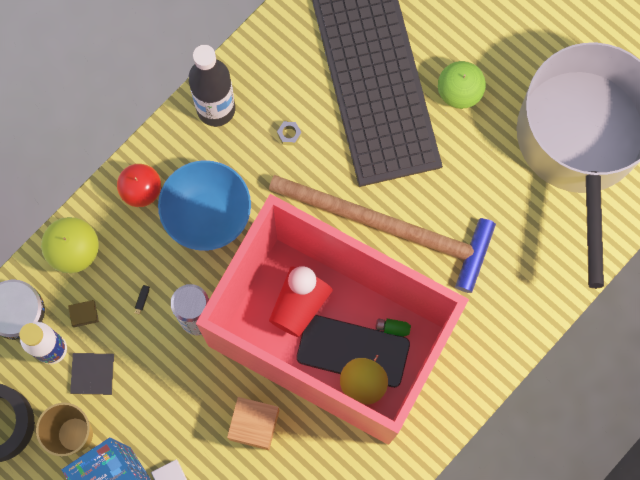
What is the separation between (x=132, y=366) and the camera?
1968 mm

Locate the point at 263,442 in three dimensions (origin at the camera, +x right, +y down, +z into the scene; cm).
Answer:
(-7.9, 28.4, 188.7)

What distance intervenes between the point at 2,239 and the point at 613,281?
4.374 feet

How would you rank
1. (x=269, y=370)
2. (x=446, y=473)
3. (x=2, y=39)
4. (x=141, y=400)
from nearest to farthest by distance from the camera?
(x=269, y=370) < (x=141, y=400) < (x=446, y=473) < (x=2, y=39)

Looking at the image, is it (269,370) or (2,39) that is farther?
(2,39)

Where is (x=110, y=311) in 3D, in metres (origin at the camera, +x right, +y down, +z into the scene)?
(-0.310, 0.106, 1.986)

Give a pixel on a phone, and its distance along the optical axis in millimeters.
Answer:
[350, 344], 1966 millimeters

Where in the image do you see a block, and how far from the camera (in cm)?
(83, 313), 196.8 cm

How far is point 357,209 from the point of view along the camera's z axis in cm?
199.5

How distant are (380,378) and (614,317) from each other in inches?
45.16

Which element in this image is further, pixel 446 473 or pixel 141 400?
pixel 446 473

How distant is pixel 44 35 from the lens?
3.033 m

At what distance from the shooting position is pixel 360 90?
2.044 m

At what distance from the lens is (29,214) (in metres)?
2.944

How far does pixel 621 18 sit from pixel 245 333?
0.761m

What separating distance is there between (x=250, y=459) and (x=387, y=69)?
623 mm

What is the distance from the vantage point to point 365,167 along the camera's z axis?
79.45 inches

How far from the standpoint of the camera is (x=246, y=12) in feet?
10.000

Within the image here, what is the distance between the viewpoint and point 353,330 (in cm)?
197.1
